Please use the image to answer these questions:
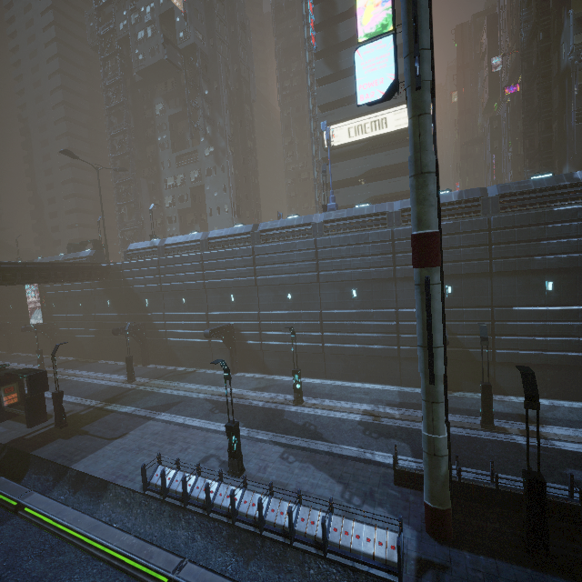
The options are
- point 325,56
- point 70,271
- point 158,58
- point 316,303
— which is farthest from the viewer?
point 158,58

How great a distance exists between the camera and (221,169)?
4391cm

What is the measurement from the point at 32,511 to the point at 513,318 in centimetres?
2824

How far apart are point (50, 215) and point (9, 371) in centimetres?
5670

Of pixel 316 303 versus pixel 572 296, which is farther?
pixel 316 303

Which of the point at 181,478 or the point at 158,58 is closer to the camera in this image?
the point at 181,478

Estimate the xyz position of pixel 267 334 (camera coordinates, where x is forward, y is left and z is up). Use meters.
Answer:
(26.52, 2.11, -3.94)

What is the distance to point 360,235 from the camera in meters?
22.3

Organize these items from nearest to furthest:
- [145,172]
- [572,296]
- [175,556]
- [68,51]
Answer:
1. [175,556]
2. [572,296]
3. [145,172]
4. [68,51]

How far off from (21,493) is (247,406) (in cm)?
1209

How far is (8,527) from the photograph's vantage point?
12984 millimetres

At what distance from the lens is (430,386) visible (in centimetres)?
941

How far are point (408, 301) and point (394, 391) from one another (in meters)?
6.73

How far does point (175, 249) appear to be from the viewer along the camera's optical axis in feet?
101

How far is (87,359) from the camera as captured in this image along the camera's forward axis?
37.9 metres

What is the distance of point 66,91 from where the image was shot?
59.4 m

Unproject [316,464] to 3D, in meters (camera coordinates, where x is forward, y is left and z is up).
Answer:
(14.04, -1.25, -8.36)

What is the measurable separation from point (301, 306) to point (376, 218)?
9.33 m

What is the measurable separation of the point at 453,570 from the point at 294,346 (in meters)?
17.8

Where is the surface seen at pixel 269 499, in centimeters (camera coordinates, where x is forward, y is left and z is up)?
(1109, 81, -795)

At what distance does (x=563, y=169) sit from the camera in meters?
26.3

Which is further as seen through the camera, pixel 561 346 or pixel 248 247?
pixel 248 247

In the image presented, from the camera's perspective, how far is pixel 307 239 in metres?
24.2
